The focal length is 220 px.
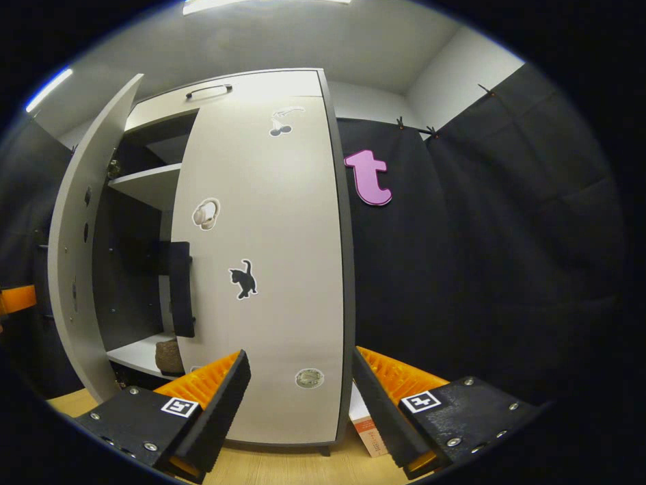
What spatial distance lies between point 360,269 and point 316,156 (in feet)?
1.74

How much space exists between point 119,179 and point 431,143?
50.99 inches

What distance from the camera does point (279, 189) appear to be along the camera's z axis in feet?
1.00

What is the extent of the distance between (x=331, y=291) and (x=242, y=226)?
16.1 centimetres

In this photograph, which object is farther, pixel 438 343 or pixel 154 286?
pixel 438 343

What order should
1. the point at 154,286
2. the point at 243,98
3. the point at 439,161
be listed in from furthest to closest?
the point at 439,161
the point at 154,286
the point at 243,98

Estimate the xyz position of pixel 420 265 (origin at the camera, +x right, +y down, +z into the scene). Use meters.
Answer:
(0.372, 0.094, 0.770)

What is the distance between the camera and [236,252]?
11.16 inches

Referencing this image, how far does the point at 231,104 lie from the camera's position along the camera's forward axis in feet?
1.08

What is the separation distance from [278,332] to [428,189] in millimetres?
878

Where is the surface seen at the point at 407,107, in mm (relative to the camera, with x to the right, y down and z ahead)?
(817, -1381, 1510)

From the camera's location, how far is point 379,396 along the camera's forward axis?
0.271 feet

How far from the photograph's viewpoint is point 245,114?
0.33 meters

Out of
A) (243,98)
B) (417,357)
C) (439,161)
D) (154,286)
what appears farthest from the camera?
(439,161)

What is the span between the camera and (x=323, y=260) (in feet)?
0.98

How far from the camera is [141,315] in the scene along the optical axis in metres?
0.43

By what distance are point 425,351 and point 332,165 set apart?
814 millimetres

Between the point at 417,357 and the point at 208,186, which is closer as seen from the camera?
the point at 208,186

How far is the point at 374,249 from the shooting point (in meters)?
0.78

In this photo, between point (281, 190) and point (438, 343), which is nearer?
point (281, 190)

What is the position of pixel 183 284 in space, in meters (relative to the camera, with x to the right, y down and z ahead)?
(-0.178, 0.061, 0.235)

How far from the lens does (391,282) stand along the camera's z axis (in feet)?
2.47

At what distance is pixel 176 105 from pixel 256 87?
0.20 meters
